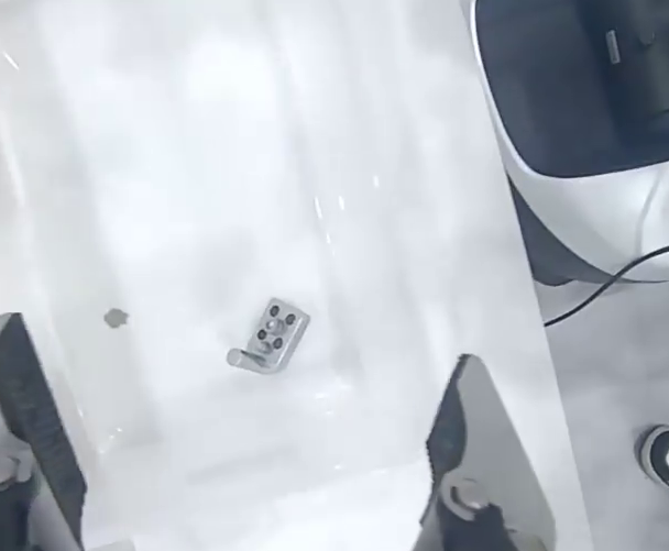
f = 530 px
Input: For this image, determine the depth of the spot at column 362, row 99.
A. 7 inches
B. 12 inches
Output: B
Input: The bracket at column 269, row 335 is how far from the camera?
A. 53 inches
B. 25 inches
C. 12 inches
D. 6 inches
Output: C
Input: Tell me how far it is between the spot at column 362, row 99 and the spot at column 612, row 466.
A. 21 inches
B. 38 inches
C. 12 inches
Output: B
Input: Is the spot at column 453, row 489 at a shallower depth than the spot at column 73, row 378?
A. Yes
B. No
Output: A
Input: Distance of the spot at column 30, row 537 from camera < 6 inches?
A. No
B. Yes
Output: B
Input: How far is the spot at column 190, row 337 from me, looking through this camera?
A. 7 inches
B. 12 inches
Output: B
